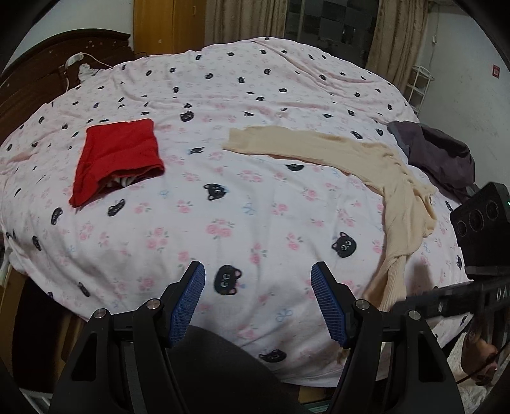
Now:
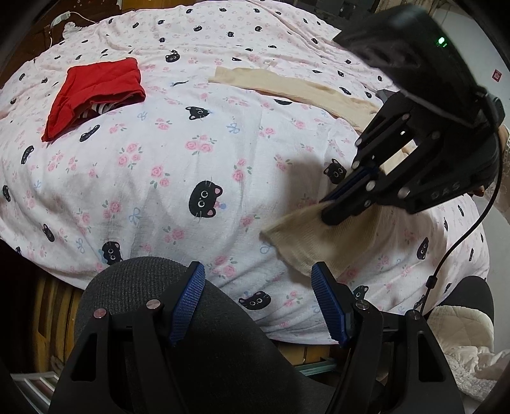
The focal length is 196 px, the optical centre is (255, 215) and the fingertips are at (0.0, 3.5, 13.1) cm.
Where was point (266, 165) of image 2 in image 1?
[279, 246]
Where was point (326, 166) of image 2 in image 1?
[335, 241]
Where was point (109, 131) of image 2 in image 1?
[135, 211]
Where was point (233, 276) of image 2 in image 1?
[253, 338]
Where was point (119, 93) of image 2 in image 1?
[139, 168]
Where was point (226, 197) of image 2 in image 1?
[245, 278]
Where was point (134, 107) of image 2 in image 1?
[156, 182]
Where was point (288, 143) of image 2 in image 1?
[299, 219]
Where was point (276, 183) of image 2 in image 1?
[288, 264]
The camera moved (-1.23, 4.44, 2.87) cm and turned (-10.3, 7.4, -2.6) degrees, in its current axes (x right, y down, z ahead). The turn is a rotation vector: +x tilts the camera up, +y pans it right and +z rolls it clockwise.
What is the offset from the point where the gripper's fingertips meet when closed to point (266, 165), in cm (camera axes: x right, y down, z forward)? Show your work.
In image 1: (279, 246)
Lens distortion: small
Corrected for the turn = (279, 246) rotated by (10.3, -7.4, 2.6) degrees = (253, 211)
Shift in y = 211 - 165 = 46 px
Pixels from centre = 211 - 215 = -4 px
Depth = (focal length × move down - pixels from centre × move ahead) / shift = (196 × 4.44 - (-4) × 2.87) / 46 = (870.24 - (-11.48)) / 46 = 881.72 / 46 = 19.2 cm
Right of the camera = (x - centre x) × depth / focal length = (266 - 255) × 19.2 / 196 = 1.1 cm
Down from the camera = (y - centre y) × depth / focal length = (165 - 215) × 19.2 / 196 = -4.9 cm
From the fingertips = (right, down, depth) - fingertips = (1.1, -4.9, 19.2) - (0.0, 3.5, 13.1) = (1.1, -8.4, 6.1) cm
If I closed now, would that point be between the fingertips? no
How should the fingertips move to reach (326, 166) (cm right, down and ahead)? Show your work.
In image 1: (335, 241)
Lens distortion: too large to triangulate
Estimated depth ≈ 19.0 cm
Right of the camera ≈ 7.4 cm
Down from the camera ≈ -5.1 cm
From the fingertips = (right, down, depth) - fingertips = (7.4, -5.1, 19.0) - (0.0, 3.5, 13.1) = (7.4, -8.6, 5.9) cm
If I closed now, would that point be between the fingertips? no
